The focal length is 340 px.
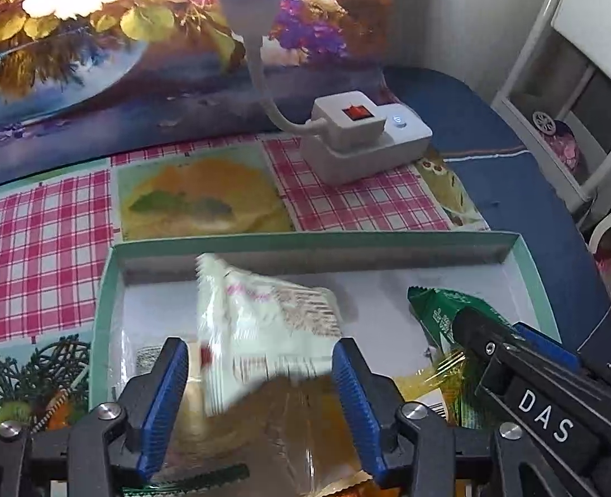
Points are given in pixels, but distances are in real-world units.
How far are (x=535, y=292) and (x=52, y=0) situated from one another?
405 millimetres

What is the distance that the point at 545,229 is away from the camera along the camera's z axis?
0.995ft

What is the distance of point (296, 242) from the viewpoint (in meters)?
0.197

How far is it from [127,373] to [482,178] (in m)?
0.347

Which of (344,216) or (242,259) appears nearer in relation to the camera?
(242,259)

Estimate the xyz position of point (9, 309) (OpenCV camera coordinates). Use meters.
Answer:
(-0.186, 0.038, 0.155)

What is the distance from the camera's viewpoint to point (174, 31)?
0.192m

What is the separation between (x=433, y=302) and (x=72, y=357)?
213 millimetres

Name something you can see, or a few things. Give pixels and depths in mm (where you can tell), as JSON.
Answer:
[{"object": "power strip", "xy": [366, 137], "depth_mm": 242}, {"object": "shallow teal-rimmed box", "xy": [315, 241], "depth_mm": 200}, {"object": "green snack packet", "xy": [438, 316], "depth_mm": 188}, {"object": "blurred white snack packet", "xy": [259, 316]}]

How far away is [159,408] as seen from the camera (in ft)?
0.238

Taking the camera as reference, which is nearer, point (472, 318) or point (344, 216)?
point (472, 318)

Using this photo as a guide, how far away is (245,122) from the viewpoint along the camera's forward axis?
26.5cm

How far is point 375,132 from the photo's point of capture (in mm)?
243

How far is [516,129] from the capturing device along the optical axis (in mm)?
442

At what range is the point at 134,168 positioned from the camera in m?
0.233

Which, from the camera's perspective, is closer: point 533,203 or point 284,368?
point 284,368

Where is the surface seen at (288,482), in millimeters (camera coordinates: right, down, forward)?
(-4, 111, 135)

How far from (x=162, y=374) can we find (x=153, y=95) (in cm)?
21.2
